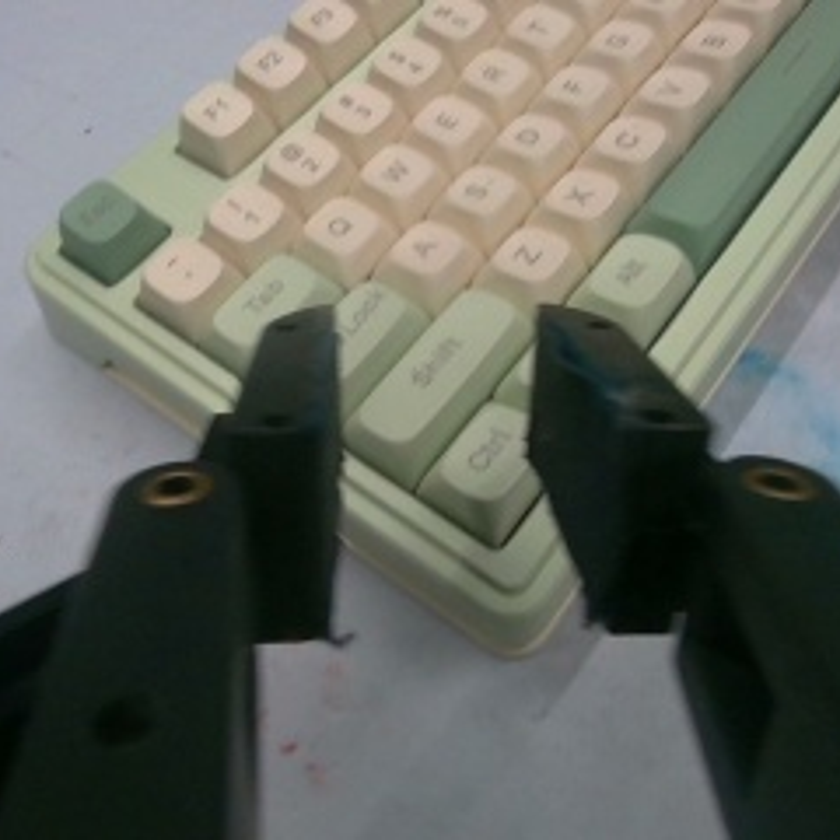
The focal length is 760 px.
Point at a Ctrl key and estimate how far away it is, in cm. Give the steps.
Position in the image: (113, 232)
Endpoints: (73, 262), (135, 200)
Size in pixels = √((135 − 73)² + (262 − 200)²) = 88 px
Actual size ≈ 1.9 cm
Distance = focal length × actual size / size in pixels = 760 × 1.9 / 88 = 16.4 cm
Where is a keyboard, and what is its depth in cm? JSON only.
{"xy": [449, 162], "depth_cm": 16.9}
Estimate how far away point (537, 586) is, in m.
0.128
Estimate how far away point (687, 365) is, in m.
0.144
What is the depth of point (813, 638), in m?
0.058
